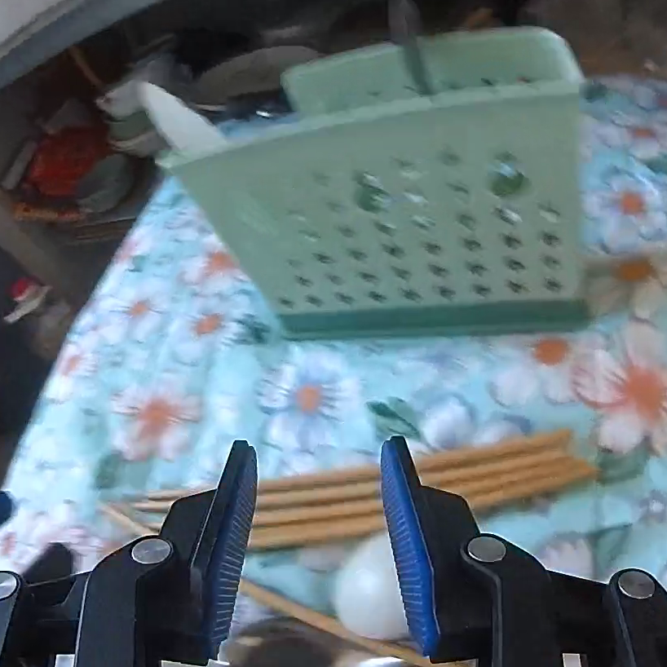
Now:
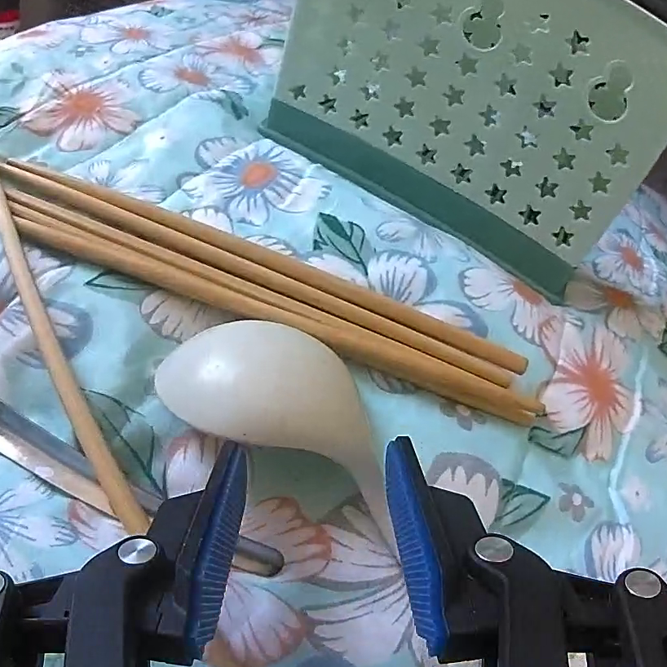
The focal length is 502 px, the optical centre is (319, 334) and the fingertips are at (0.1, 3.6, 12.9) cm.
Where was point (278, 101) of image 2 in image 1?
[280, 315]
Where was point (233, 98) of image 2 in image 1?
[248, 322]
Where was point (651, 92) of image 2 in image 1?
[539, 152]
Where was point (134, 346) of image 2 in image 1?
[315, 592]
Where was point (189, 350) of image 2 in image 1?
[346, 576]
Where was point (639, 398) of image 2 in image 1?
out of view
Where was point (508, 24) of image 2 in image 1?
[387, 183]
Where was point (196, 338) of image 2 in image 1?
[346, 564]
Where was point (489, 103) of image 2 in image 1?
[423, 240]
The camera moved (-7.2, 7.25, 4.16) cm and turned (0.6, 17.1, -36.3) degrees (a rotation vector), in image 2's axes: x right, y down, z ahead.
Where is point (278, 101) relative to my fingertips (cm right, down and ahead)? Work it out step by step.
In image 1: (280, 315)
Lens distortion: too large to triangulate
Depth ~ 23.6 cm
Right of the camera ~ -2.1 cm
Down from the camera ~ -11.9 cm
From the fingertips = (right, down, depth) - fingertips = (-2.1, -11.9, 23.6) - (0.1, 3.6, 12.9) = (-2.2, -15.5, 10.7) cm
Would closing now pinch that exact spot? no
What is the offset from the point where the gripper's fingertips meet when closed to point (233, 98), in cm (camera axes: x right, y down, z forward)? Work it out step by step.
In image 1: (248, 322)
Lens distortion: too large to triangulate
Depth ~ 25.5 cm
Right of the camera ~ -4.8 cm
Down from the camera ~ -13.2 cm
From the fingertips = (right, down, depth) - fingertips = (-4.8, -13.2, 25.5) - (0.1, 3.6, 12.9) = (-4.9, -16.8, 12.6) cm
Would closing now pinch that exact spot? no
